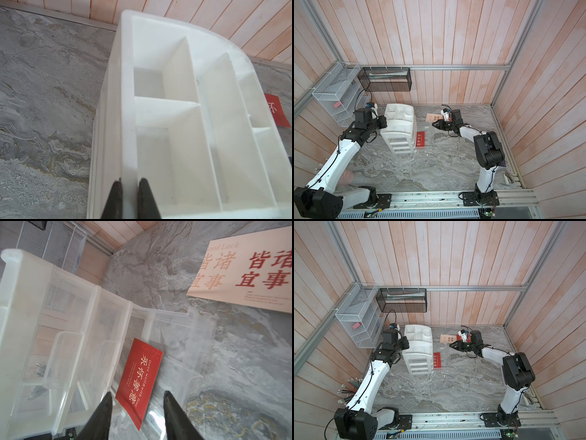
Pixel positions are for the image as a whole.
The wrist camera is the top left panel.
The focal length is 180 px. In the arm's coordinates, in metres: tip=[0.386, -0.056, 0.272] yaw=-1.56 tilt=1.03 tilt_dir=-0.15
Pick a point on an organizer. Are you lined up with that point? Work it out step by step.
Organizer: pixel (127, 86)
Going straight down, the gripper lands at: (130, 187)
Error right in the picture ≈ -0.004 m
Error up in the picture ≈ 0.048 m
Picture right, in the arm's axes = (cos(yaw), sin(yaw)) = (cos(-1.56), sin(-1.56)) = (0.011, -1.000)
Picture up, in the arm's axes = (-sin(yaw), cos(yaw)) = (1.000, 0.011)
Move = error right · picture right + error up · picture up = -0.004 · (0.011, -1.000) + 0.048 · (1.000, 0.011) = (0.048, 0.005) m
Target = tip + move = (0.386, -0.056) + (0.048, 0.005) = (0.434, -0.051) m
Distance to move = √(0.048² + 0.005²) = 0.048 m
Lined up (within 0.02 m)? 0.048 ≥ 0.02, so no
